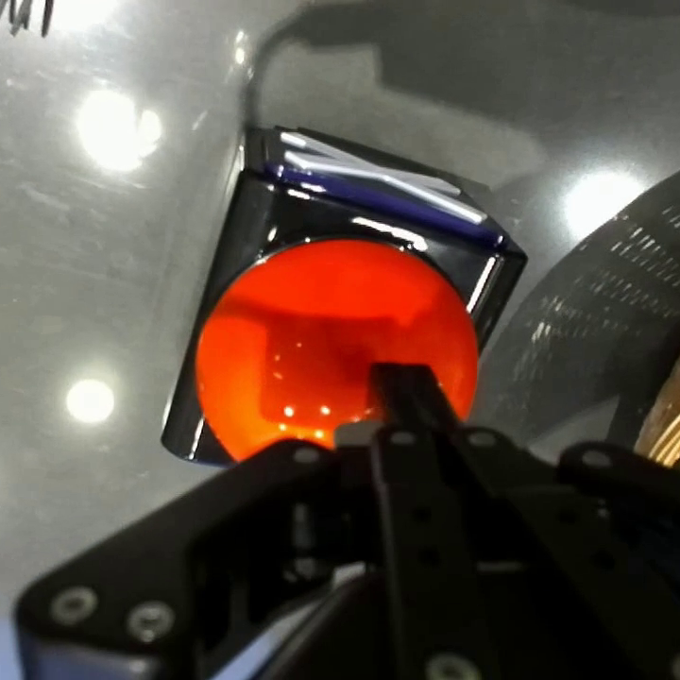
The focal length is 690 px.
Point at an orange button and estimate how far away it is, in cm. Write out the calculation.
Position in the image: (341, 305)
Edges: (197, 369), (467, 314)
Size in the image = √((467 − 197)² + (369 − 314)²) = 276 px
Physical size ≈ 8.1 cm
Depth = focal length × physical size / size in the image = 690 × 8.1 / 276 = 20.2 cm
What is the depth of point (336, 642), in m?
0.083
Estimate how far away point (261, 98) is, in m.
0.265
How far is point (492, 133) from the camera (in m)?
0.273
